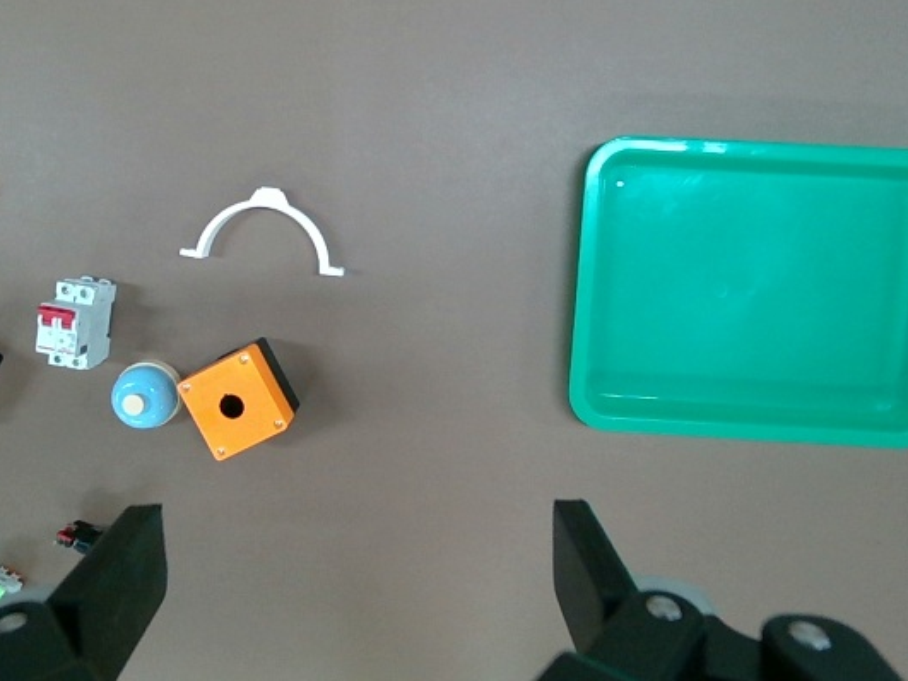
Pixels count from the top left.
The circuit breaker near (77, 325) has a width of 6.4 centimeters.
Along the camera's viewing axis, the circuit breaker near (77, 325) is 57.4 centimeters out.
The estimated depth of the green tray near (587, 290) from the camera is 58.7 centimeters.
